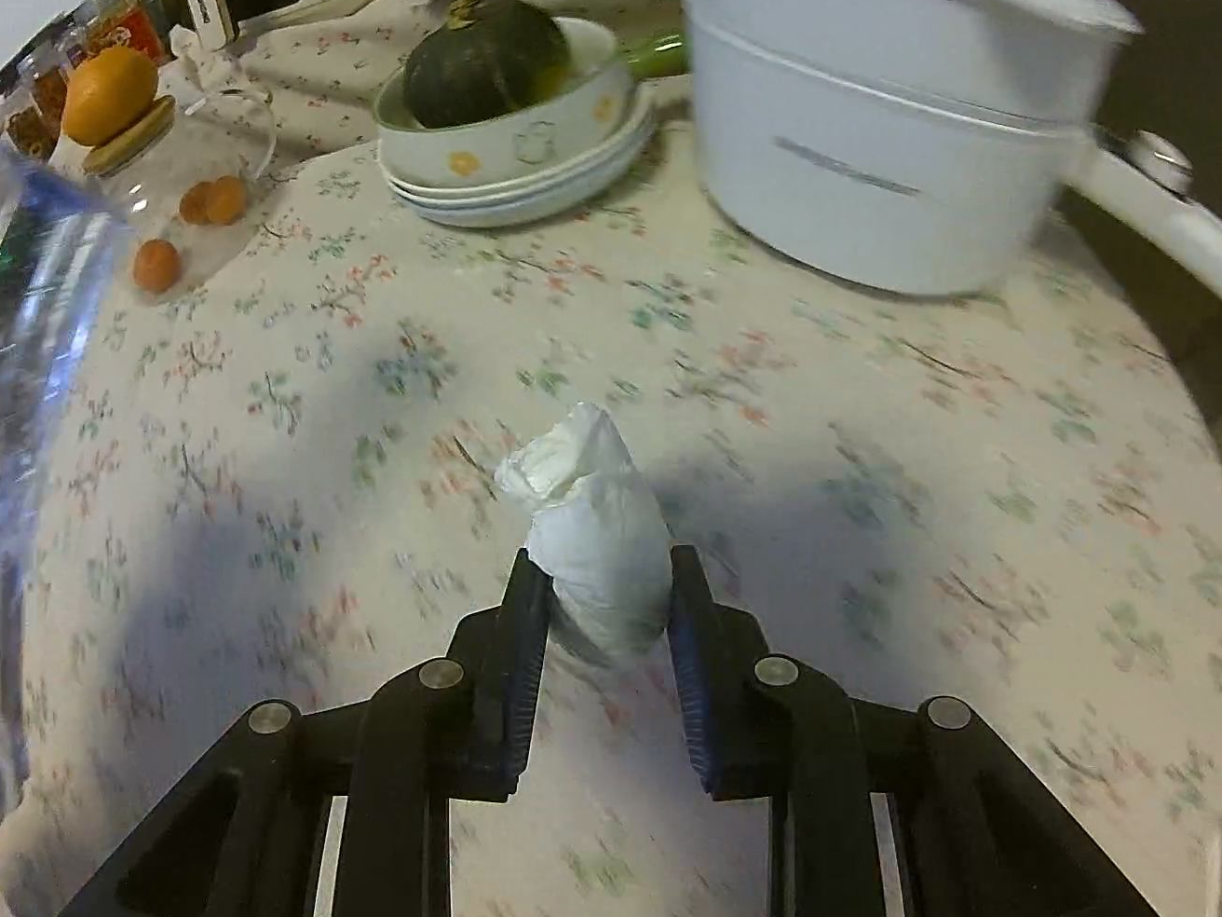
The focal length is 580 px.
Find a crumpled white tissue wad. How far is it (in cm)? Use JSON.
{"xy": [595, 537], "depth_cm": 9.8}
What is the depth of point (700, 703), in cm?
7.4
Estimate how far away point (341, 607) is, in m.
0.208
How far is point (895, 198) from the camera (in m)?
0.211
